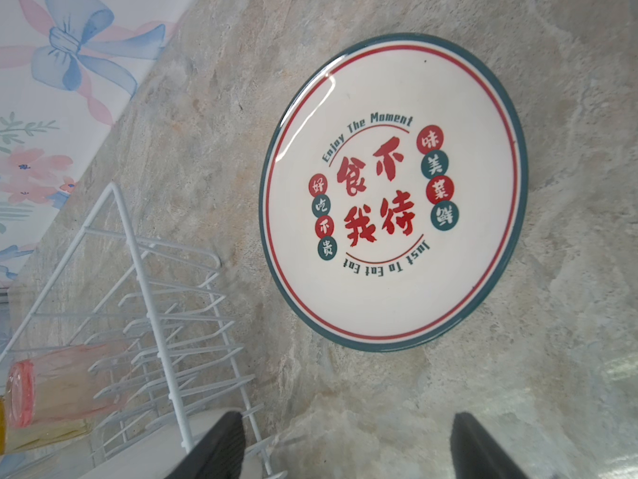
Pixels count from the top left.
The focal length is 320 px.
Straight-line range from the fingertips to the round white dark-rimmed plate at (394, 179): 16.6 centimetres.
